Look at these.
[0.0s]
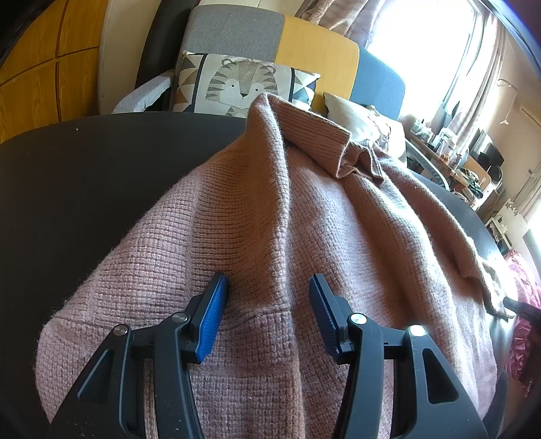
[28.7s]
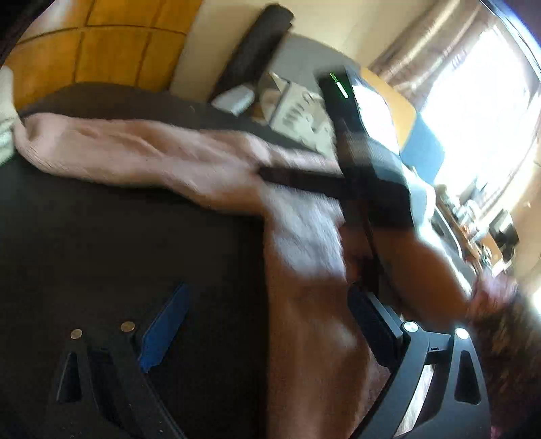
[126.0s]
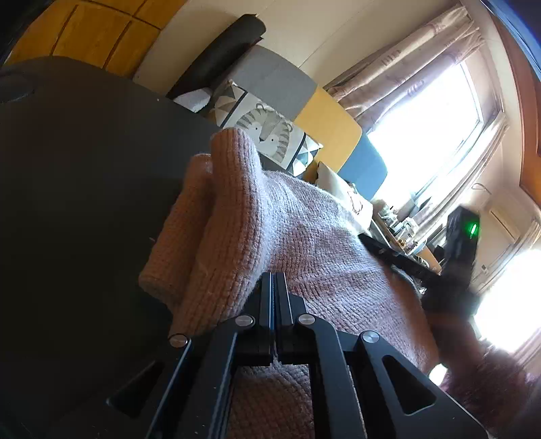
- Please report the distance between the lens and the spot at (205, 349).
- approximately 0.066 meters
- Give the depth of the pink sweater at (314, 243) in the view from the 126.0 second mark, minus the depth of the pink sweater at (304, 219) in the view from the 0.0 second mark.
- 0.034 meters
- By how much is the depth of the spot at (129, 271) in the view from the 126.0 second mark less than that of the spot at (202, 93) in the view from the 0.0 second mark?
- 0.446 meters
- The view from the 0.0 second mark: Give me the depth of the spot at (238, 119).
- approximately 0.319 meters
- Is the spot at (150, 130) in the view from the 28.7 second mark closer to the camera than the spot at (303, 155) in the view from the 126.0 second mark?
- yes
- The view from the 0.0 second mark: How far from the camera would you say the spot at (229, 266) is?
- approximately 0.121 meters
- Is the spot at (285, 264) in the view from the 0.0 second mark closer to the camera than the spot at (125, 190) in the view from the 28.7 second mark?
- yes
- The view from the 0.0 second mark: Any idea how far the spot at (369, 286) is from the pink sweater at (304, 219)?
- approximately 0.071 meters
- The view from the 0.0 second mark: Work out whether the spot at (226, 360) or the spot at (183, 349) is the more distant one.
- the spot at (226, 360)
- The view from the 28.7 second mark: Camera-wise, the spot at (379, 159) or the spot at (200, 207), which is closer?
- the spot at (379, 159)
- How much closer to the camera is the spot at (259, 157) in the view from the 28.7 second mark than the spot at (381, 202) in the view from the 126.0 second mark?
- 1.337 meters
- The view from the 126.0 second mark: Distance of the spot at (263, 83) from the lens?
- approximately 0.778 meters
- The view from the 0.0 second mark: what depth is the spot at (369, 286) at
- approximately 0.135 meters
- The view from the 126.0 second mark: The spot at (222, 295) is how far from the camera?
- approximately 0.092 meters
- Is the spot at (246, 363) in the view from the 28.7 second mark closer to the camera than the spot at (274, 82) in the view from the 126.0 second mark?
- yes
